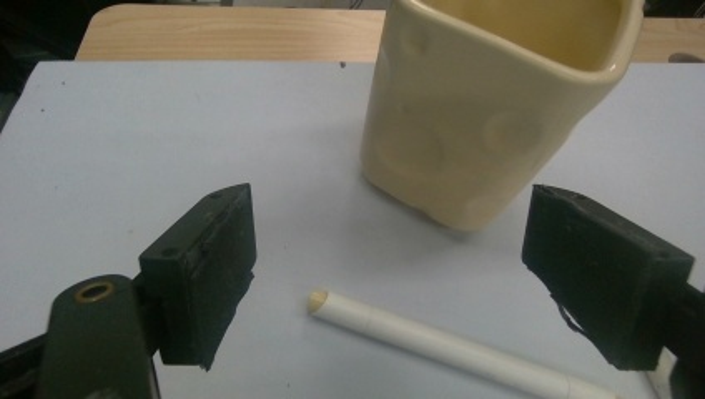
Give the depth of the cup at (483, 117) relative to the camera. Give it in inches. It's about 5 inches away.
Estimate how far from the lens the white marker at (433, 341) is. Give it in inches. Depth: 6 inches.
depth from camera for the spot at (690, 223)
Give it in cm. Approximately 22 centimeters.
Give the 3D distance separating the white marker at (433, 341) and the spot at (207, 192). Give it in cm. Just about 14 centimeters.
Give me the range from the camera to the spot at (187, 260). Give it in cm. Estimated at 7 centimeters.
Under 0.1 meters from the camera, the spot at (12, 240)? no
